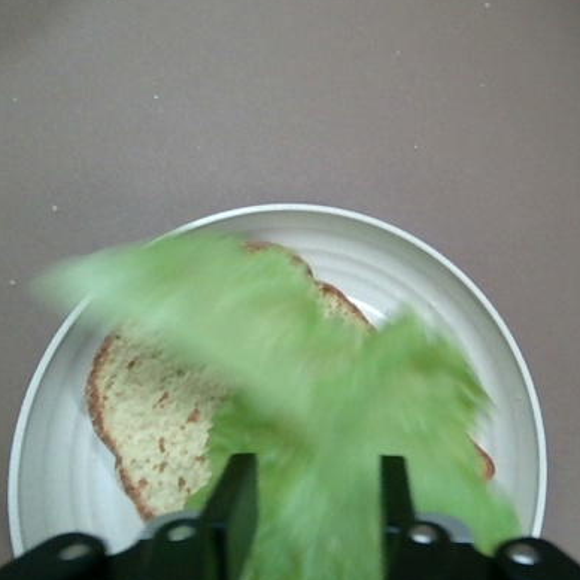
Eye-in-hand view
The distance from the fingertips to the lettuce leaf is 0.04 m.
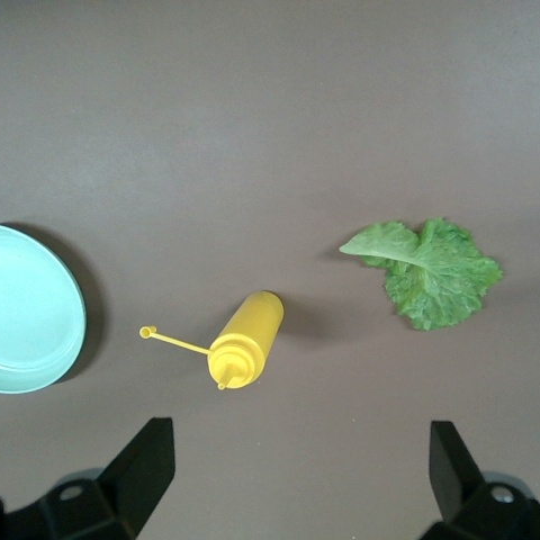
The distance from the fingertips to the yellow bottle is 0.20 m.
